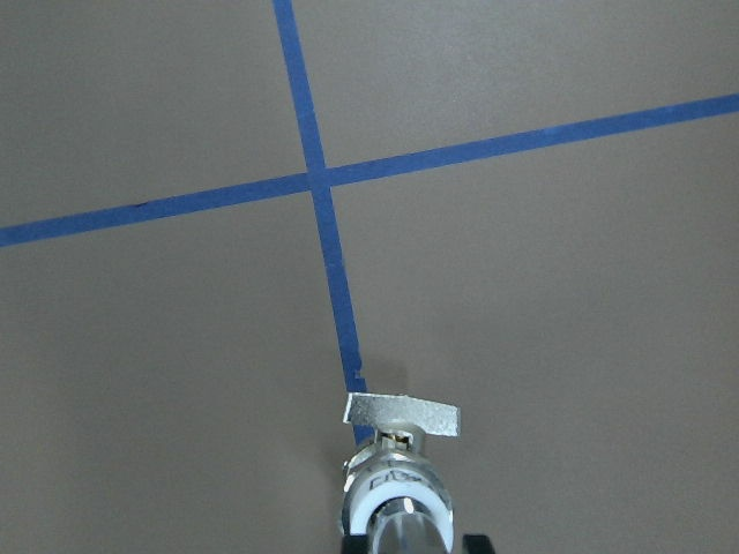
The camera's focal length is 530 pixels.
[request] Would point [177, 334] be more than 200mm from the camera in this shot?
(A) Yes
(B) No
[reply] A
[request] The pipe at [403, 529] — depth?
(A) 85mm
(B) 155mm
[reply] B
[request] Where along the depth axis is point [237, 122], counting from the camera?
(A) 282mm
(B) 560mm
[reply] A
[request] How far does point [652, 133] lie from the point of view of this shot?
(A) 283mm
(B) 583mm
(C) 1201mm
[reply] A
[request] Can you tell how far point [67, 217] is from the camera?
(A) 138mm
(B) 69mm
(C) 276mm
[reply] C
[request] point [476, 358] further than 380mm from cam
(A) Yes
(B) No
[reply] B
